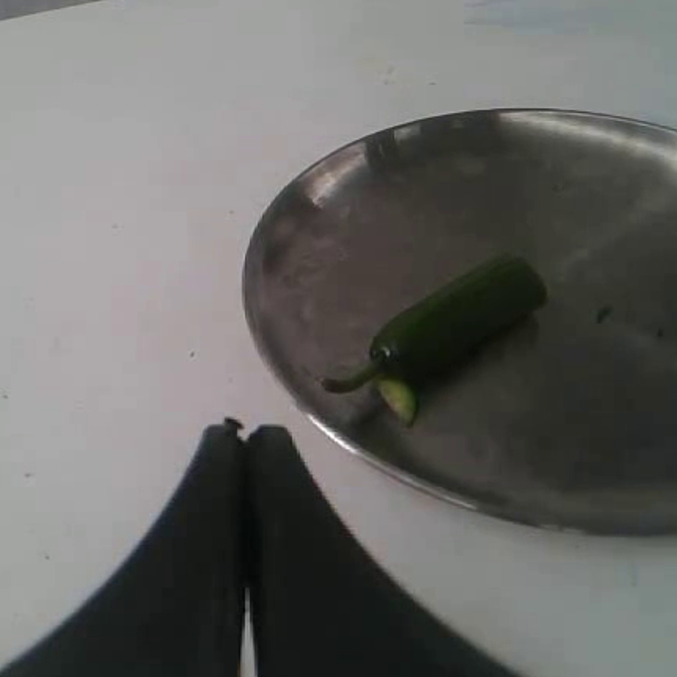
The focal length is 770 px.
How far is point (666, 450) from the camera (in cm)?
27.0
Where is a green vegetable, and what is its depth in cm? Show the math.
Pixel: (437, 333)
Edges: (410, 307), (458, 362)
Span in the image = √((458 - 410)² + (362 - 307)²) = 73 px
Physical span ≈ 2.8 cm
Distance from the camera = focal length · physical span / span in the image = 770 · 2.8 / 73 = 29.5 cm
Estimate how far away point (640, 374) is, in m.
0.30
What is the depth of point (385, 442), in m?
0.28
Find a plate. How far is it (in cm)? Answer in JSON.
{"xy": [591, 421], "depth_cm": 28.2}
